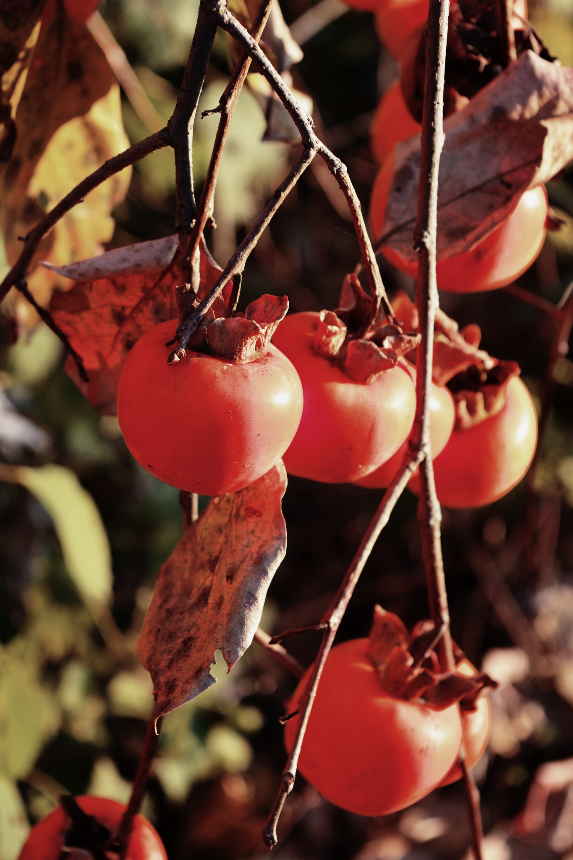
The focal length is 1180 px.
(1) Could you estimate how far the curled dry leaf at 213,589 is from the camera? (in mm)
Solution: 437mm
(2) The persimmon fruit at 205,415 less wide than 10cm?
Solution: Yes
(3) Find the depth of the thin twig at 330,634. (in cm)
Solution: 44.2cm
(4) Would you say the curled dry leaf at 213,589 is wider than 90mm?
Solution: No
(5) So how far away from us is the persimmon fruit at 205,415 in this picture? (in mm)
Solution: 384mm
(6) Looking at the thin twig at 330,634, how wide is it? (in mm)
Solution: 4mm
